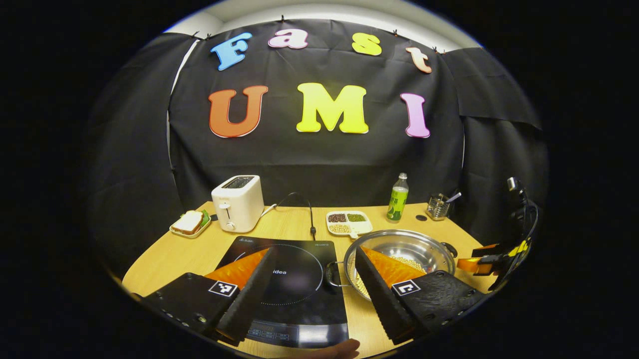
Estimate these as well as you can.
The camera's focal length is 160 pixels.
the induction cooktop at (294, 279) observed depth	24.0cm
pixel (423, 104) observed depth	63.6cm
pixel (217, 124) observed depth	62.9cm
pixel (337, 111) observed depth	68.0cm
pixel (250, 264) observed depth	10.5cm
